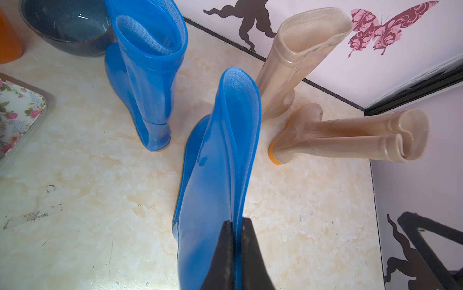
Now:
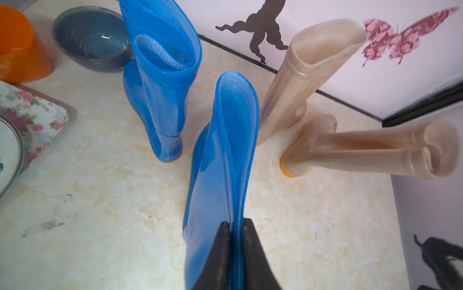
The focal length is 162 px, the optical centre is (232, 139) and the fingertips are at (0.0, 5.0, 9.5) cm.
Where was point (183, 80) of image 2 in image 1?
[169, 65]
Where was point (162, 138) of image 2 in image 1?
[149, 126]
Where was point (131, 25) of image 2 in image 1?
[111, 4]
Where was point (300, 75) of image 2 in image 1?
[287, 63]
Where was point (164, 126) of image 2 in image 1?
[151, 113]
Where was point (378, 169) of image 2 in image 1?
[358, 154]
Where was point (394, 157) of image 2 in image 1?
[372, 143]
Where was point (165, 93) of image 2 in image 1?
[151, 79]
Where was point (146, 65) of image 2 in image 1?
[130, 49]
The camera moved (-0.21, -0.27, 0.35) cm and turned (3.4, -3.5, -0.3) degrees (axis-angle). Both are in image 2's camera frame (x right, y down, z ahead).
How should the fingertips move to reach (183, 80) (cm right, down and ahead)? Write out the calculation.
Match in image 1: (169, 65)
Lens distortion: small
Without the rotation = (169, 65) rotated by (-3.4, 3.5, 0.3) degrees = (182, 77)
Disparity in y = 77 − 80 = -3 px, too small to triangulate
Estimated depth ≈ 12.9 cm
Right of the camera ≈ -4.0 cm
Down from the camera ≈ -4.4 cm
Offset = (right, down, depth) − fingertips = (-4.0, -4.4, 12.9) − (0.0, 5.0, 9.5) = (-4.0, -9.4, 3.4) cm
Between the fingers? no
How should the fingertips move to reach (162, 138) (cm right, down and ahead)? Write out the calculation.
Match in image 1: (149, 126)
Lens distortion: small
Without the rotation = (149, 126) rotated by (-3.4, 3.5, 0.3) degrees = (161, 135)
Disparity in y = 135 − 138 = -3 px, too small to triangulate
Estimated depth ≈ 24.1 cm
Right of the camera = (x − centre x) × depth ÷ focal length = (162 − 232) × 24.1 ÷ 162 = -10.4 cm
Down from the camera = (y − centre y) × depth ÷ focal length = (138 − 139) × 24.1 ÷ 162 = -0.1 cm
Offset = (right, down, depth) − fingertips = (-10.4, -0.1, 24.1) − (0.0, 5.0, 9.5) = (-10.4, -5.1, 14.6) cm
Between the fingers? no
